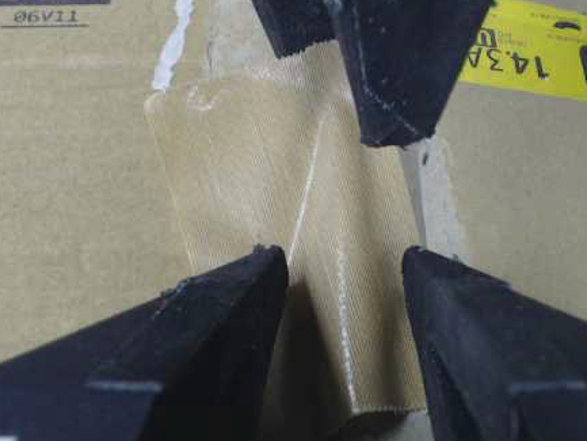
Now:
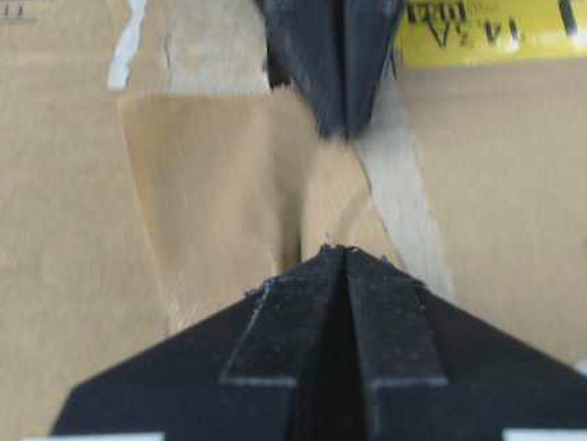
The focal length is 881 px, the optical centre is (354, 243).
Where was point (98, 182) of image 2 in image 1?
[137, 183]
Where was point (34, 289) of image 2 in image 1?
[69, 277]
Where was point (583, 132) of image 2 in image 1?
out of view
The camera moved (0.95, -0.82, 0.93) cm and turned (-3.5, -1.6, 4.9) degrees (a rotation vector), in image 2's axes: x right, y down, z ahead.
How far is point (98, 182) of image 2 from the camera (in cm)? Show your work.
Match in image 1: (137, 183)
Lens distortion: small
Without the rotation = (137, 183) rotated by (3.5, 1.6, -4.9) degrees = (155, 147)
Disparity in x = 155 - 98 = 57 px
Pixels from centre = 155 - 354 = -199 px
Depth = (focal length · move right - pixels from centre · move ahead) / disparity = (881 · 0.95 - (-199) · 0.93) / 57 = (836.95 - (-185.07)) / 57 = 1022.02 / 57 = 17.9 cm
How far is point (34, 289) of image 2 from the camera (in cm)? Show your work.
Match in image 1: (69, 277)
Lens distortion: small
Without the rotation = (69, 277) rotated by (3.5, 1.6, -4.9) degrees = (98, 246)
Disparity in x = 98 - 34 = 64 px
Pixels from centre = 98 - 354 = -256 px
Depth = (focal length · move right - pixels from centre · move ahead) / disparity = (881 · 0.95 - (-256) · 0.93) / 64 = (836.95 - (-238.08)) / 64 = 1075.03 / 64 = 16.8 cm
